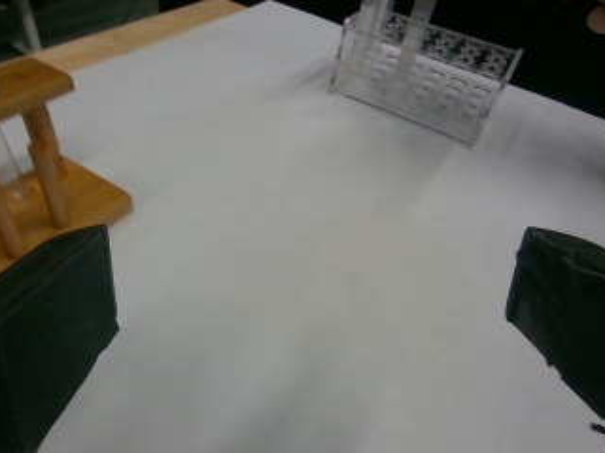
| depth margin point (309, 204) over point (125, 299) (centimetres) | 8 |
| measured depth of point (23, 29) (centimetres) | 145 |
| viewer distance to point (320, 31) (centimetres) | 56 |
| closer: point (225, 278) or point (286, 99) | point (225, 278) |
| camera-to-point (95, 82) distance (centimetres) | 37 |
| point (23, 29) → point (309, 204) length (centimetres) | 172 |
